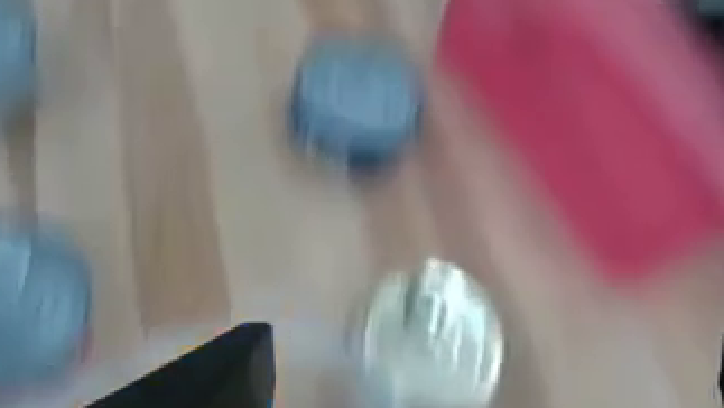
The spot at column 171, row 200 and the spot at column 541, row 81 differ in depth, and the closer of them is the spot at column 171, row 200.
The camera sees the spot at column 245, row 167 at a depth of 450 mm.
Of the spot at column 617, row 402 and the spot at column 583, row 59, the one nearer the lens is the spot at column 617, row 402.
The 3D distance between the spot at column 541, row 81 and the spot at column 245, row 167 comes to 260 mm.
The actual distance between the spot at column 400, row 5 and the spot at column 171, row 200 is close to 262 mm.
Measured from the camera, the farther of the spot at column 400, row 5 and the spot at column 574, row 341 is the spot at column 400, row 5.
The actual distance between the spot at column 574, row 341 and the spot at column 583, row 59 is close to 274 mm.
